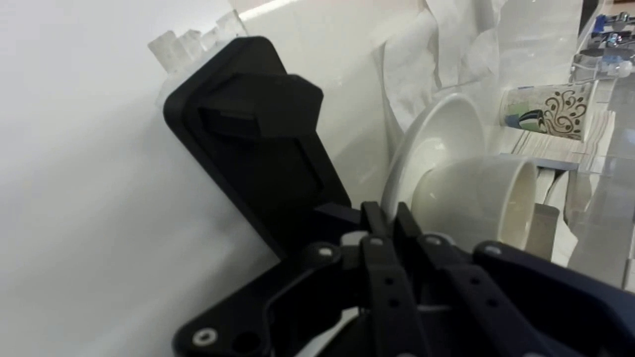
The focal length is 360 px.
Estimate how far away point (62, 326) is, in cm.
14.1
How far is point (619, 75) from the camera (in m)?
1.044
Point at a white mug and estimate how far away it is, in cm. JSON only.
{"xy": [459, 201], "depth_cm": 17.8}
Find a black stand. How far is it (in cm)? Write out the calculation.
Pixel: (263, 158)
Edge pixels: (217, 185), (323, 96)
Apparent size = √((323 − 217)² + (185 − 96)²) = 138 px
True size ≈ 6.6 cm
Depth = focal length × true size ÷ apparent size = 360 × 6.6 ÷ 138 = 17.2 cm
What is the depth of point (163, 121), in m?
0.156
